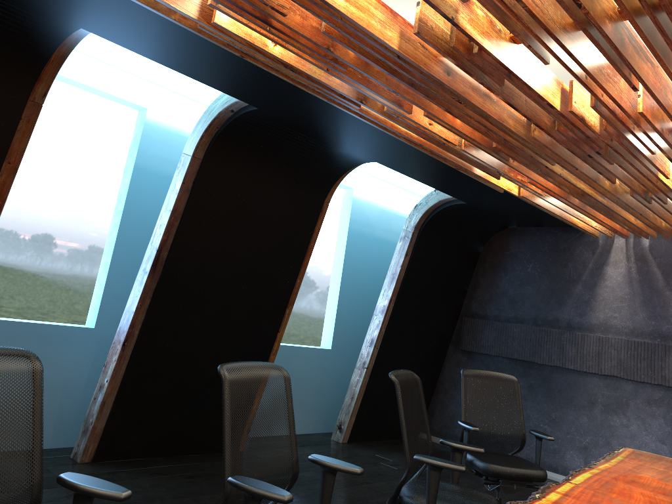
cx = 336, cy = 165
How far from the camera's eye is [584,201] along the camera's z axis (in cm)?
558

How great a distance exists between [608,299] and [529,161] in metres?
3.42

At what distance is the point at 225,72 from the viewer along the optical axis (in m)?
4.05

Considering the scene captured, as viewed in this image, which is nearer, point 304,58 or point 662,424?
point 304,58

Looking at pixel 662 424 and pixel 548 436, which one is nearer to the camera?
pixel 548 436

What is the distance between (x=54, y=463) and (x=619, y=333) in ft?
19.9

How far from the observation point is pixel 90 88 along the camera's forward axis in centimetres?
564

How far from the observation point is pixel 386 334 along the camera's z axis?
23.8 ft

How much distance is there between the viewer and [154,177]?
19.7 feet

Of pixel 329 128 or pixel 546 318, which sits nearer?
pixel 329 128

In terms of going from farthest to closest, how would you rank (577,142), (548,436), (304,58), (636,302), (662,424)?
1. (636,302)
2. (662,424)
3. (548,436)
4. (577,142)
5. (304,58)

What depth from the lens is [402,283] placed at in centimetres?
727

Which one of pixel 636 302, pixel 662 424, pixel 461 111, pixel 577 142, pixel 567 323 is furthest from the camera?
pixel 567 323

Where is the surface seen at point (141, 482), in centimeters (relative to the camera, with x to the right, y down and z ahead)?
(-155, 252, 458)

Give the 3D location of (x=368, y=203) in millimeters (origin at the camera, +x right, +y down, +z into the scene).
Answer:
(479, 562, 8491)

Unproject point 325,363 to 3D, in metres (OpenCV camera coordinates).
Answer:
(-0.14, 2.62, 7.64)

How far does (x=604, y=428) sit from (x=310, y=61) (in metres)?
5.91

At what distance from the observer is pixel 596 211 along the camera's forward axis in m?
6.17

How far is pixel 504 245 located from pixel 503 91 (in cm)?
514

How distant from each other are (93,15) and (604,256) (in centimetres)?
642

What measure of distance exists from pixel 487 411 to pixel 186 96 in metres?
4.34

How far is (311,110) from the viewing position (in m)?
4.56

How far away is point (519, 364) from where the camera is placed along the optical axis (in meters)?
7.54
